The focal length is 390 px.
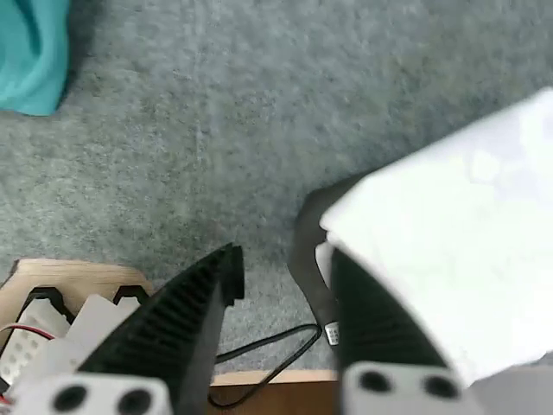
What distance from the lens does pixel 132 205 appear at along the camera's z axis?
0.242m

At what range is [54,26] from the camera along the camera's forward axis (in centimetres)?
18.9

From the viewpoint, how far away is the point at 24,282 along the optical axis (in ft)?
0.839

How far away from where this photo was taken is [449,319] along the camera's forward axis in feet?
0.771

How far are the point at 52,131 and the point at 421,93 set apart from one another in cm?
21.4

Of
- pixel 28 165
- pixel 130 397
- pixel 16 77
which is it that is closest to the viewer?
pixel 130 397

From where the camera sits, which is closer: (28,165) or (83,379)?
(83,379)

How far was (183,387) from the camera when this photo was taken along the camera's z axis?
8.0 centimetres

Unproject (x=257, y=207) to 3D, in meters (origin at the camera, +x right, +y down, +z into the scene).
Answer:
(-0.009, 0.003, 0.248)

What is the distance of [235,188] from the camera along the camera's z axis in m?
0.244

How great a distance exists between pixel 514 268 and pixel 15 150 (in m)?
0.294

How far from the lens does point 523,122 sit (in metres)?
0.199

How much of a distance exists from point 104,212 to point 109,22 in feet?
0.356

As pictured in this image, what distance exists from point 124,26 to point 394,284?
0.206 metres

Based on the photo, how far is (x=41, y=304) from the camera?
25.4 centimetres

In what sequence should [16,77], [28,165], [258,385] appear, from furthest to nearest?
[258,385] → [28,165] → [16,77]

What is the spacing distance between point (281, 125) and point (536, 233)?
0.509ft

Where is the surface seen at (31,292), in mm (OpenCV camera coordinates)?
(-156, 59, 256)

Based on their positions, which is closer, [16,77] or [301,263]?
[16,77]

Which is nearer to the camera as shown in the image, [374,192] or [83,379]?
[83,379]

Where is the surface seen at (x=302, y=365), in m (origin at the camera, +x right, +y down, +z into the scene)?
(0.023, 0.121, 0.292)

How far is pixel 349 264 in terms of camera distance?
0.122m

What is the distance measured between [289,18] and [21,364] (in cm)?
26.4
